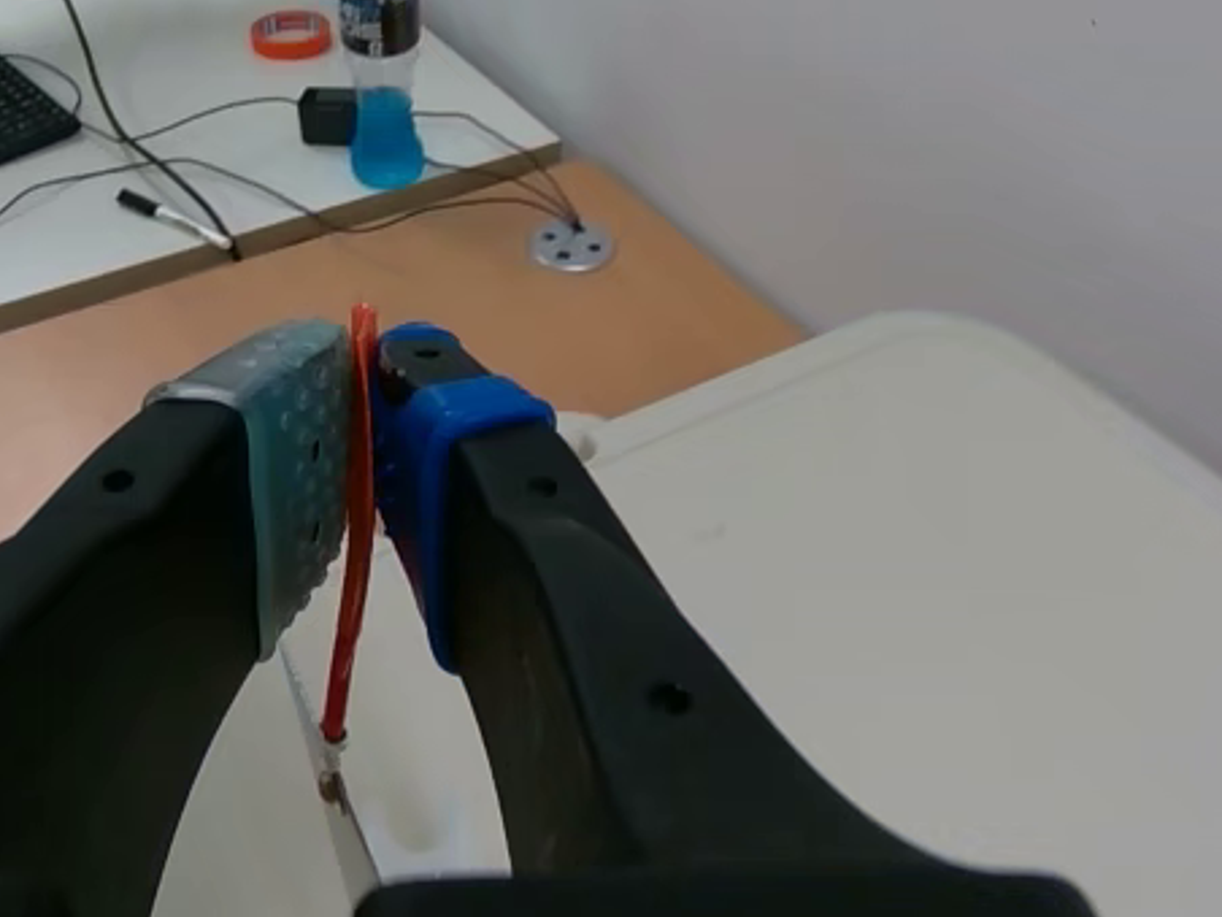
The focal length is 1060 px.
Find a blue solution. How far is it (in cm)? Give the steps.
Position in the image: (385, 142)
Endpoints: (387, 87), (387, 187)
Apparent size = 187 - 87 = 100 px
True size: about 9.1 cm
Distance = focal length * true size / apparent size = 1060 * 9.1 / 100 = 96.5 cm
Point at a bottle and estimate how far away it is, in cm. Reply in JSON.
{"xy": [379, 1], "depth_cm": 86.6}
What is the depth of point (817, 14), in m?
0.714
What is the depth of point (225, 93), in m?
1.112
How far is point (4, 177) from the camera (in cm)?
99.3
